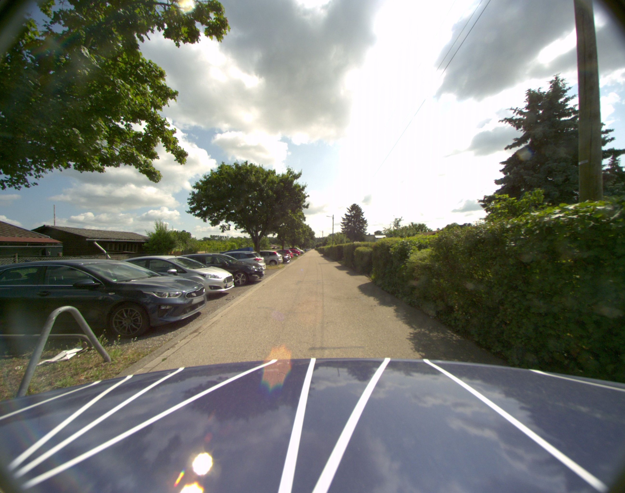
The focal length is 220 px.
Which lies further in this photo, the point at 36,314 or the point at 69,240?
the point at 69,240

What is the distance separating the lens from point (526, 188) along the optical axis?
15765 millimetres

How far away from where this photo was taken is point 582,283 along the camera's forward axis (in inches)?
77.8

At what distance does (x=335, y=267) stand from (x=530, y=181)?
13998 millimetres

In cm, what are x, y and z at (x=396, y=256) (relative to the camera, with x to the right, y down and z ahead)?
(251, 22, 663)

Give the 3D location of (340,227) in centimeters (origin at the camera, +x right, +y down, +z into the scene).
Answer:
(983, -774, 7928)

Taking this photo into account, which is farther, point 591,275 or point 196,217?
point 196,217

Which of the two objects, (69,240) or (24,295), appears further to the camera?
(69,240)

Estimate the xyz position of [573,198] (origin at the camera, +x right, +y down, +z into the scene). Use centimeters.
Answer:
(1826, -355, 1546)

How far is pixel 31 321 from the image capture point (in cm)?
378

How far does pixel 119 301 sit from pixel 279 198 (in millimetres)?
11449

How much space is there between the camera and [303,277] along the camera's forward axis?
39.6ft

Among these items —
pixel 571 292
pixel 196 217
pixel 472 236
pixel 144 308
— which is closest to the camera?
pixel 571 292

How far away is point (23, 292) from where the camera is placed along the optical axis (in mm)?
4360

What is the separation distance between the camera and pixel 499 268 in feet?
9.54

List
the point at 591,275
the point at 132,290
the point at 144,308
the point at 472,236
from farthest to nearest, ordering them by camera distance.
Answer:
1. the point at 132,290
2. the point at 144,308
3. the point at 472,236
4. the point at 591,275

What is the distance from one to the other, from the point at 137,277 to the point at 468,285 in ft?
23.2

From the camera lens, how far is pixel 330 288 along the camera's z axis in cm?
885

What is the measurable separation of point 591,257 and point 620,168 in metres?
32.4

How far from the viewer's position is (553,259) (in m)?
2.13

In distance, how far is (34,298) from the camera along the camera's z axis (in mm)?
3837

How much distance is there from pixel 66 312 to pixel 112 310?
2.54 feet

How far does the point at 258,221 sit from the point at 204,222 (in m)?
3.97
